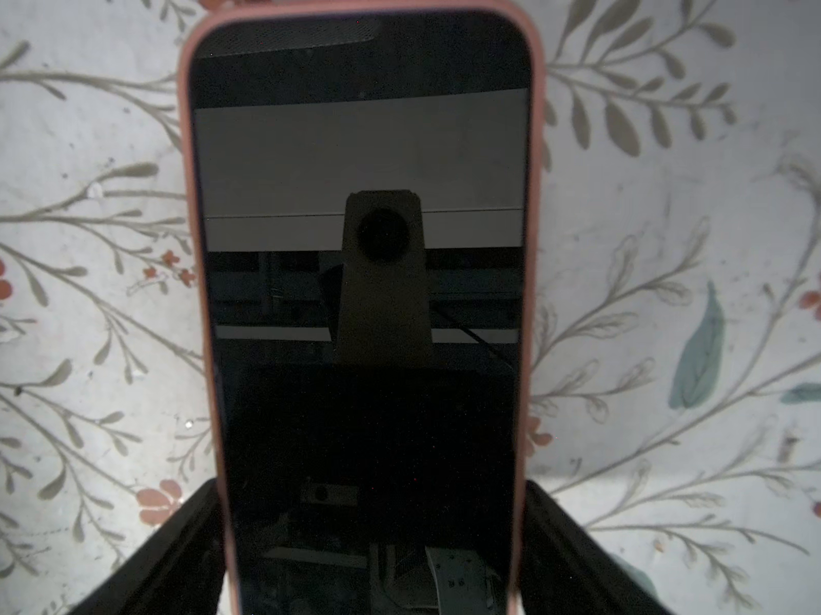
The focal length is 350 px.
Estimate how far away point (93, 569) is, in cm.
10.9
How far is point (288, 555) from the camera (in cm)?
9.4
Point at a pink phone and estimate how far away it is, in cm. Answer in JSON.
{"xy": [360, 114], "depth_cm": 7.6}
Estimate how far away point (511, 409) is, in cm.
8.9
